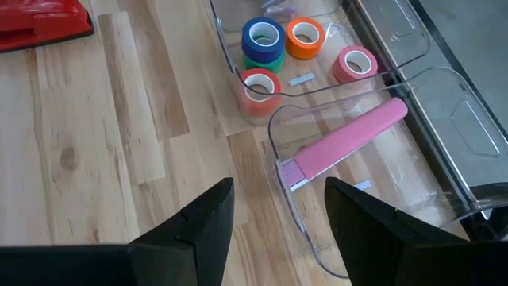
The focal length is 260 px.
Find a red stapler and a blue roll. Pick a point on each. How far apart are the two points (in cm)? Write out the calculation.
Red stapler: at (40, 22), depth ≈ 34.0 cm
Blue roll: at (263, 30), depth ≈ 36.8 cm
Difference across the image ≈ 29.8 cm
Depth difference = 36.8 - 34.0 = 2.8 cm
Total distance = √(difference across the image² + depth difference²) = √(29.8² + 2.8²) = 29.9 cm
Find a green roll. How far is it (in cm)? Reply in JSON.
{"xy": [274, 66], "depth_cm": 38.1}
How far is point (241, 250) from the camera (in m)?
0.311
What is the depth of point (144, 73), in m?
0.375
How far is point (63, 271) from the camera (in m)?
0.037
